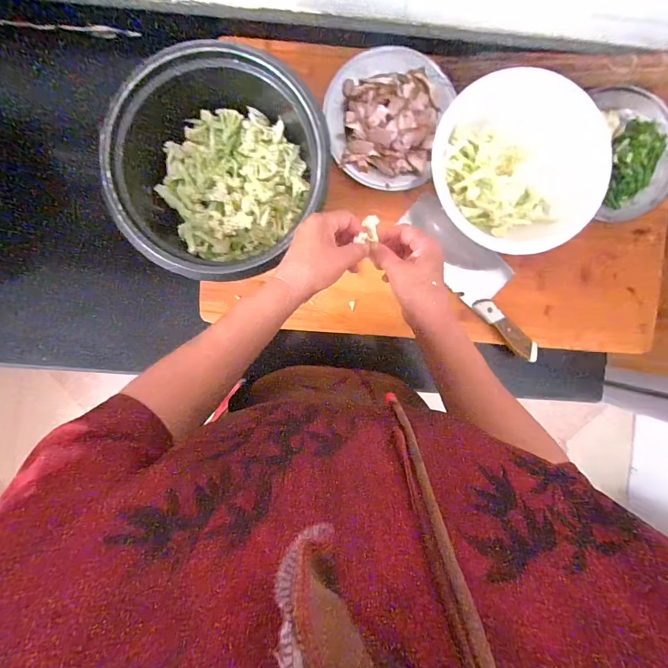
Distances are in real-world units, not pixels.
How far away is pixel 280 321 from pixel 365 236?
5.88 inches

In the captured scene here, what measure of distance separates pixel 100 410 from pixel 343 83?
56.2cm

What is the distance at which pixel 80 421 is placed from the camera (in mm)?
286

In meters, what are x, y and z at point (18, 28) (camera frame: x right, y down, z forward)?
(-0.499, -0.484, 0.564)

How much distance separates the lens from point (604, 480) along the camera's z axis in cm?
155.1

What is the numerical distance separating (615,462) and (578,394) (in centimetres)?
126.9

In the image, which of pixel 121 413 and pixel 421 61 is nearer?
pixel 121 413

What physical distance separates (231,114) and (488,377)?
50.4 centimetres

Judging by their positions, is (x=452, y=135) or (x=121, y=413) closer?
(x=121, y=413)

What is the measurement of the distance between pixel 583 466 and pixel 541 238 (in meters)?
1.493

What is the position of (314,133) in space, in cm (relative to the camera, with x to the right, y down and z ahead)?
(-2.4, -24.3, 43.6)

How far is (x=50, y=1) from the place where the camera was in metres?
0.561

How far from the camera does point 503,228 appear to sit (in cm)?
55.8

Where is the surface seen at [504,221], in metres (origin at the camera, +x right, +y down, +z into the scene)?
(0.256, -0.169, 0.544)

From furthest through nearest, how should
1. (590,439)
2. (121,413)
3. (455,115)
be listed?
(590,439) → (455,115) → (121,413)

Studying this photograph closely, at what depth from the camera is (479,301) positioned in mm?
580

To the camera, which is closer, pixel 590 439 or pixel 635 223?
pixel 635 223

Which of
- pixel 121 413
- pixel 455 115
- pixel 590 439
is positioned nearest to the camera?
pixel 121 413

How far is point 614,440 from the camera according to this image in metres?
1.531

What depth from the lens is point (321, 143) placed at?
438 millimetres

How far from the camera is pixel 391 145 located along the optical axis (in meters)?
0.555

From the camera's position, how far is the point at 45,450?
0.873ft

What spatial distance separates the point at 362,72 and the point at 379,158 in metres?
0.141
